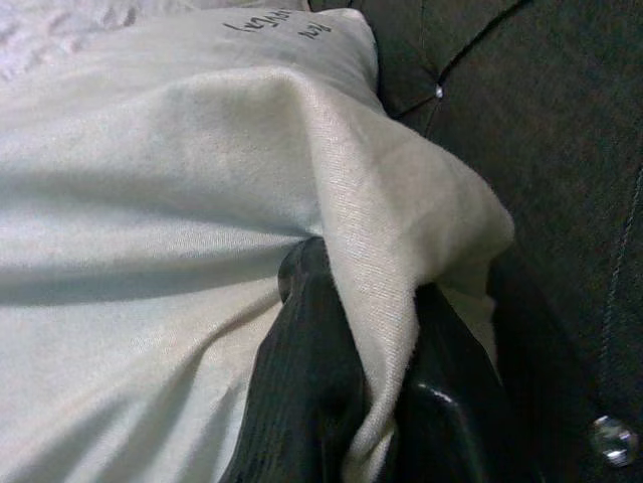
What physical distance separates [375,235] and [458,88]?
9.21 inches

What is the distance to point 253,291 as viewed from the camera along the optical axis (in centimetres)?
10.3

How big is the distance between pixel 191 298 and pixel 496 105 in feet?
0.66

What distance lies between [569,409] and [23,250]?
0.21 meters

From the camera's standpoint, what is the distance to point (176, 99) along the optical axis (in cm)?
9.0

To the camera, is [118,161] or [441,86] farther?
[441,86]

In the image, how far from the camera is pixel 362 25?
15.97 inches

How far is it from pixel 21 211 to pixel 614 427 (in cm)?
21.0

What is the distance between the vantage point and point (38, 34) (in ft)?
2.13

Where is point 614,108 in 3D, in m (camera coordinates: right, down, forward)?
(0.116, -0.052, 0.162)

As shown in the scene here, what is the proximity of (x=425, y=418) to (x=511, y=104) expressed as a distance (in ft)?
0.67

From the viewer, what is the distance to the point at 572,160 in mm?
179

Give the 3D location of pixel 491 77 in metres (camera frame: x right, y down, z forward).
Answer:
(0.097, -0.091, 0.231)

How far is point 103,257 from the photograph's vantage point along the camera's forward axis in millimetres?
102

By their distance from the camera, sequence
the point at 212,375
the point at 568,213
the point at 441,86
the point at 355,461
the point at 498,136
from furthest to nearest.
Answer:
the point at 441,86, the point at 498,136, the point at 568,213, the point at 212,375, the point at 355,461

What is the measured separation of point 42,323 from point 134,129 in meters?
0.06

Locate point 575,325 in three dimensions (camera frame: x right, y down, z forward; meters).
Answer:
(0.108, 0.036, 0.174)

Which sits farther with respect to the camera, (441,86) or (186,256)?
(441,86)

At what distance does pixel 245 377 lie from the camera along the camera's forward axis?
8.8 cm

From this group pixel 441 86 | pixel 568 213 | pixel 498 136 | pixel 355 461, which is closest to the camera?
pixel 355 461

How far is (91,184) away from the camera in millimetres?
98

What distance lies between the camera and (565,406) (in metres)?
0.18
